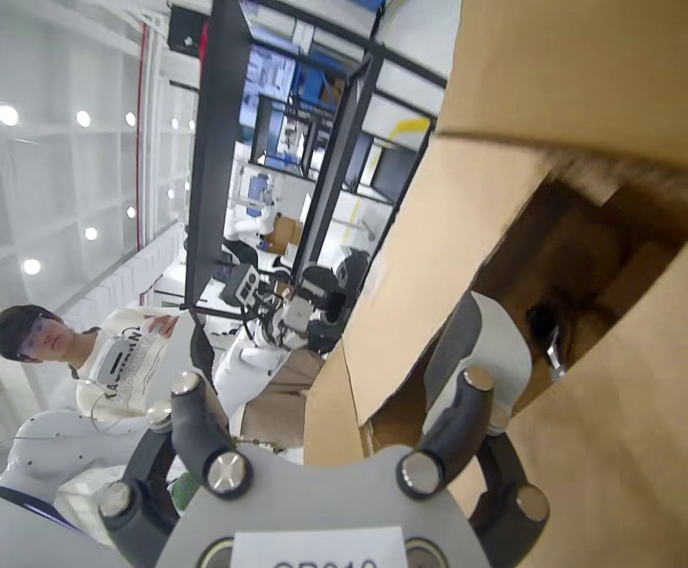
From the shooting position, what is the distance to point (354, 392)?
25.8 centimetres

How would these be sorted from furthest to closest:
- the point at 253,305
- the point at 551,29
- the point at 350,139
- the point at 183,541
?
the point at 350,139 > the point at 253,305 > the point at 551,29 > the point at 183,541

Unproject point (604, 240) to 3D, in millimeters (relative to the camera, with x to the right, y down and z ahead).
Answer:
(229, -36, 202)

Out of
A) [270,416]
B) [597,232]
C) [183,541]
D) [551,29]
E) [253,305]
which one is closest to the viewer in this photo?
[183,541]

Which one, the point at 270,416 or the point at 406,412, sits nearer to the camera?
the point at 406,412

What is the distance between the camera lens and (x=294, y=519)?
0.167ft

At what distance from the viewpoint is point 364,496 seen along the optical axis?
2.15 inches

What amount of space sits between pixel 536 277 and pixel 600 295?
5.6 centimetres

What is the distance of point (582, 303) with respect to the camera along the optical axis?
0.694ft

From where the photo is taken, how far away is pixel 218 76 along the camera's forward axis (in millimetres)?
518

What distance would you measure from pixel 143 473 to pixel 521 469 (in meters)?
0.103

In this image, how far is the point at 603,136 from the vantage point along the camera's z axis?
81 millimetres

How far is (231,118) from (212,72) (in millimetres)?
188

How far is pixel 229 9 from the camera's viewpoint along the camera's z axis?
1.522 feet

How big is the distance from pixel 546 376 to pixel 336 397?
20.9 centimetres

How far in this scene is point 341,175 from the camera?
629 mm

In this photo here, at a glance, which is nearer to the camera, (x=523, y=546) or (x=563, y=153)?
(x=523, y=546)

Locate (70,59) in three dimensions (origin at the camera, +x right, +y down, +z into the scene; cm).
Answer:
(-294.6, -250.1, 247.5)

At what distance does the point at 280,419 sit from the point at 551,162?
995mm

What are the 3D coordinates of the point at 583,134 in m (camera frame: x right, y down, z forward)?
(0.095, -0.056, 0.088)

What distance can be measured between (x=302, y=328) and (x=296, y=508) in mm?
359

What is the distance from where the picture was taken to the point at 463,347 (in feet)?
0.267

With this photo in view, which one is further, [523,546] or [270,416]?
[270,416]
